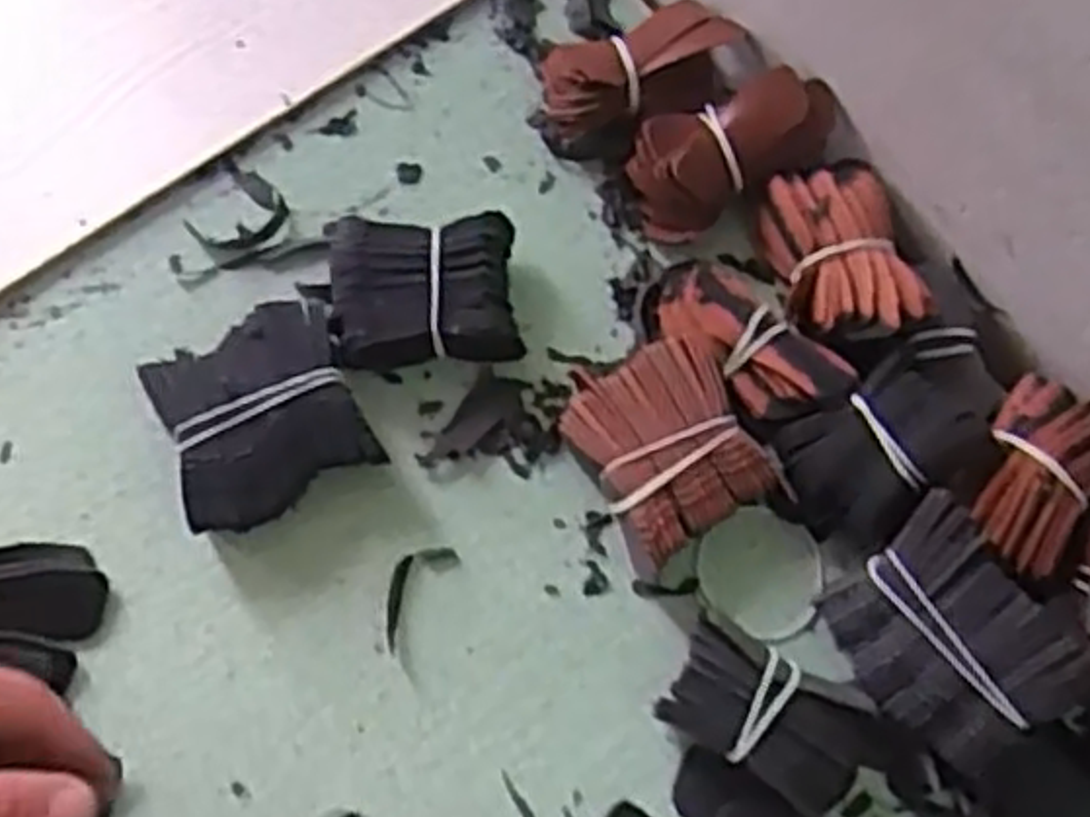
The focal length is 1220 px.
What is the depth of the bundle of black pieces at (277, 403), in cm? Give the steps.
Edges: (185, 517), (377, 436)
True size ~ 8.2 cm
Apparent size = sqrt((377 - 185)**2 + (517 - 436)**2) = 208 px
Distance from the camera = focal length * true size / apparent size = 1220 * 8.2 / 208 = 48.1 cm
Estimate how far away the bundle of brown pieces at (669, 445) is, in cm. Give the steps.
Edges: (615, 365), (709, 529)
True size ~ 7.7 cm
Apparent size = sqrt((709 - 615)**2 + (529 - 365)**2) = 189 px
Distance from the camera = focal length * true size / apparent size = 1220 * 7.7 / 189 = 49.7 cm
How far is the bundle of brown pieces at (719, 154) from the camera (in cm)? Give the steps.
Edges: (631, 194), (838, 108)
True size ~ 9.6 cm
Apparent size = sqrt((838 - 631)**2 + (194 - 108)**2) = 224 px
Distance from the camera = focal length * true size / apparent size = 1220 * 9.6 / 224 = 52.3 cm
